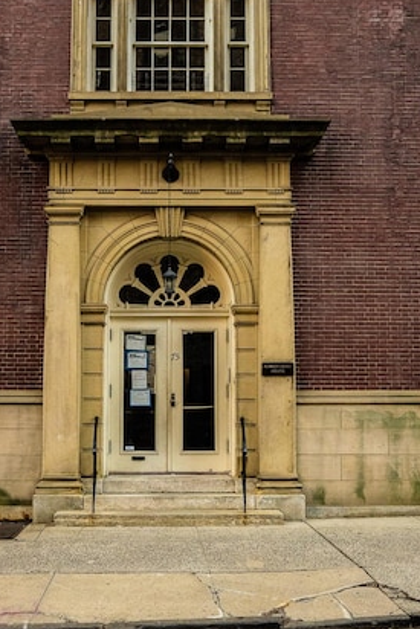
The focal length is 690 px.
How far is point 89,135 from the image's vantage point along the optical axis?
10.4 meters

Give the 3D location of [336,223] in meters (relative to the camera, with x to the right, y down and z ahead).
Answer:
(1.97, -1.41, 11.10)

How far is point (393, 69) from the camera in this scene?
11.5 metres

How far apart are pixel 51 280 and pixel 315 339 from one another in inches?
164

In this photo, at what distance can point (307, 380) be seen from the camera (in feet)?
35.2

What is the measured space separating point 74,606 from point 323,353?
5.98m

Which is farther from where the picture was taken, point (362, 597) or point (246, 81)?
point (246, 81)

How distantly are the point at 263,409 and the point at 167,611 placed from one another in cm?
476

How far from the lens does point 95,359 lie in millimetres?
10599

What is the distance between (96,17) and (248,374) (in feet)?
20.8

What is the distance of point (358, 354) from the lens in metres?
10.9

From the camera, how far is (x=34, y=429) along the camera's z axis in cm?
1030

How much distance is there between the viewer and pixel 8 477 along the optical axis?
33.4 ft

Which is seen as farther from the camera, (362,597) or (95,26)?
(95,26)

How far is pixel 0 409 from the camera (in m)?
10.3

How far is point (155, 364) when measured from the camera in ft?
36.4

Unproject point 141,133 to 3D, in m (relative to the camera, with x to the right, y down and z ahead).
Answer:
(-1.03, -2.69, 10.50)

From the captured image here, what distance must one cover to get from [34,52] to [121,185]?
259cm

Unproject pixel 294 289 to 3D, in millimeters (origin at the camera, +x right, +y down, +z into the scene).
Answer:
(1290, -380, 10853)

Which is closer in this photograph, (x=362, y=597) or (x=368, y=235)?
(x=362, y=597)

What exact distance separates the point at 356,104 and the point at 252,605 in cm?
816
